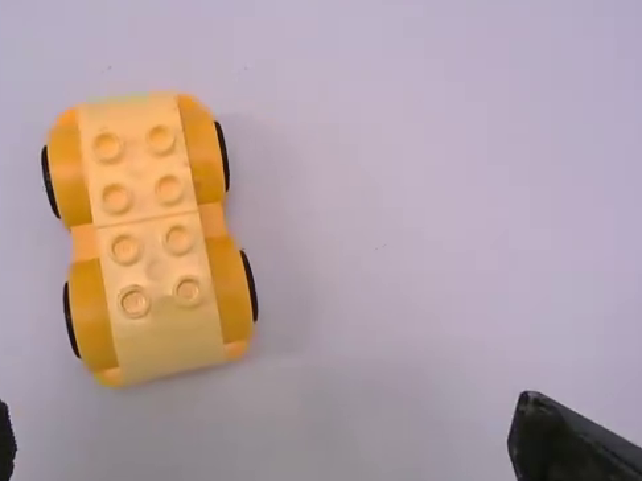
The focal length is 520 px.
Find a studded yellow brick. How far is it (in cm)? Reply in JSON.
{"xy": [159, 288], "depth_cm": 15.2}
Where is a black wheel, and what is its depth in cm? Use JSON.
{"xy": [45, 156], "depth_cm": 16.7}
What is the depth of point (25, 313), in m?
0.183
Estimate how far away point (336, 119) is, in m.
0.214
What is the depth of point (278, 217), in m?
0.203
